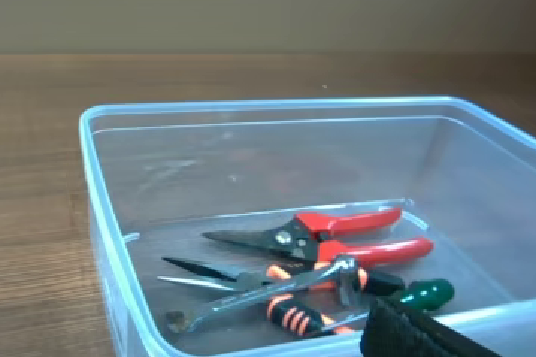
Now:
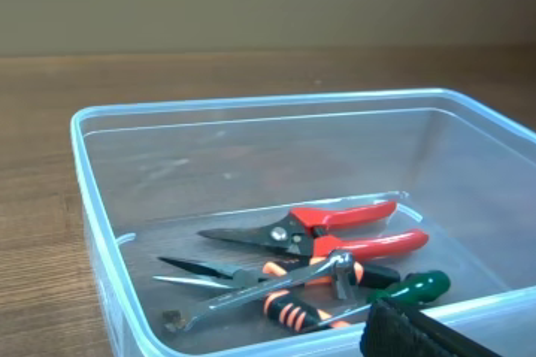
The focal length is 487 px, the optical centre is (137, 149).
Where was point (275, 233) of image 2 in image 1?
[280, 237]
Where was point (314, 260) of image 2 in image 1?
[318, 265]
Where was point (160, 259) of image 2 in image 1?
[164, 259]
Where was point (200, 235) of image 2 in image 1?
[205, 236]
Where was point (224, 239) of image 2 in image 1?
[229, 242]
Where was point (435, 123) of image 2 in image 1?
[442, 131]
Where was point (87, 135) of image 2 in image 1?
[95, 133]
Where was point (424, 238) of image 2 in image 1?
[429, 246]
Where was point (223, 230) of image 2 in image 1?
[227, 233]
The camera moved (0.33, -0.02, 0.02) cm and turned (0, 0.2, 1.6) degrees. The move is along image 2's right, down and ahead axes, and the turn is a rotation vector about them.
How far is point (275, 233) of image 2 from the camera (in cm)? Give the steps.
Match in image 1: (280, 237)
Lens distortion: small
With the camera's turn undone = (280, 237) rotated by (0, -0.2, -1.6) degrees = (281, 233)
Disparity in x = 281 − 275 = 6 px, too small to triangulate
Depth ≈ 35.5 cm
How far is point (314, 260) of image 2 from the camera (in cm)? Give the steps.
Match in image 1: (318, 265)
Lens distortion: small
With the camera's turn undone = (318, 265) rotated by (0, -0.2, -1.6) degrees = (319, 260)
Disparity in x = 319 − 314 = 5 px, too small to triangulate
Depth ≈ 33.0 cm
